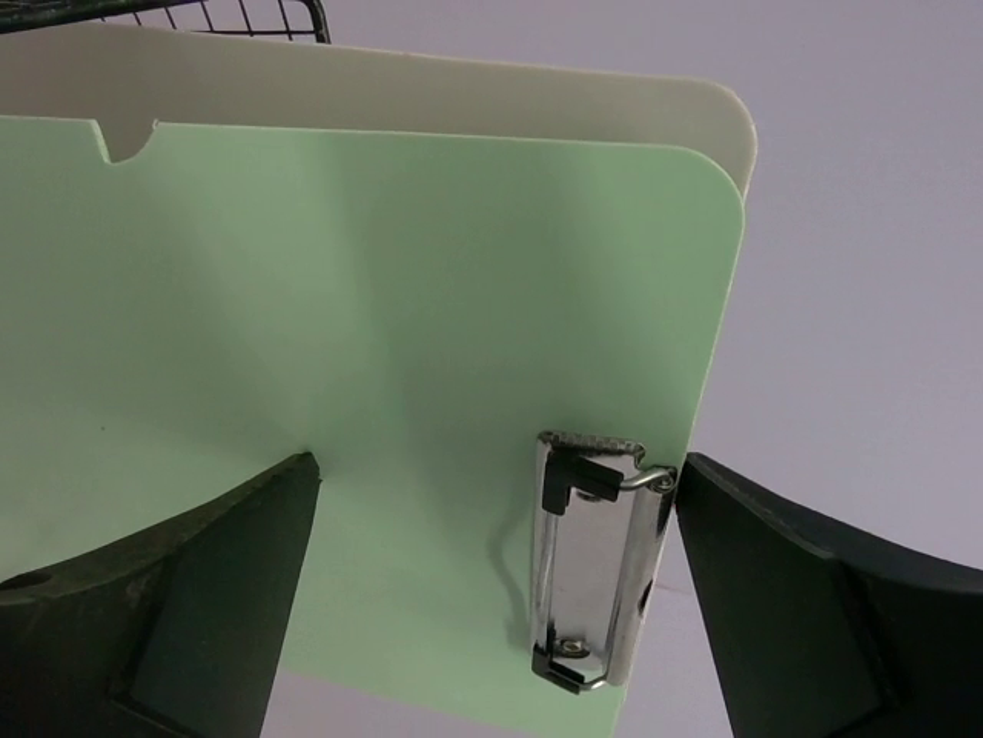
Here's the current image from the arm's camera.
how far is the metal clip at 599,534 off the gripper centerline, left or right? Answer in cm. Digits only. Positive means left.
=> -2.4
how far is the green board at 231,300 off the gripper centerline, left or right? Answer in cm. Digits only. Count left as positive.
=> 5.6
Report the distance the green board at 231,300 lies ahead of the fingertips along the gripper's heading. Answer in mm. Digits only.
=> 17
